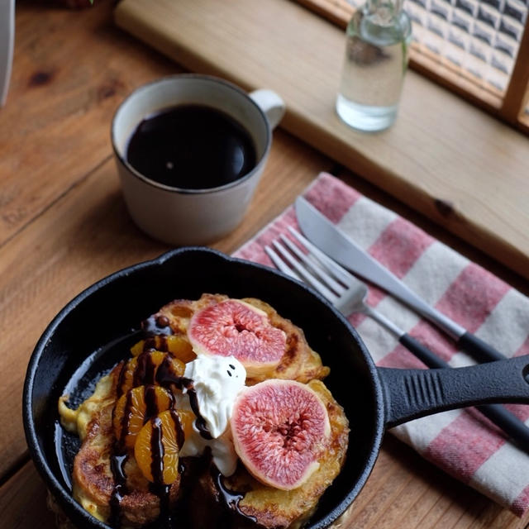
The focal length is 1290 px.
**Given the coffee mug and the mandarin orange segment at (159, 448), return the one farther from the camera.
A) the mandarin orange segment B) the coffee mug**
B

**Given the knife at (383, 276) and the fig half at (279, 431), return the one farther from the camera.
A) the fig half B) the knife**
B

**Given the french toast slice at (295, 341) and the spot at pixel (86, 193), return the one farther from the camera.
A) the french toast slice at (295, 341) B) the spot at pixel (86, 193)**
B

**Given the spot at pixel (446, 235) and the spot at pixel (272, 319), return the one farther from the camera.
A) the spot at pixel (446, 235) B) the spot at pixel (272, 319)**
A

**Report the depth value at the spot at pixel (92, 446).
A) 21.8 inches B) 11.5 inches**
A

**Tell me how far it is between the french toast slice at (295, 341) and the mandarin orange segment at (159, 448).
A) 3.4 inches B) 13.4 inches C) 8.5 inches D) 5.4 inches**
A

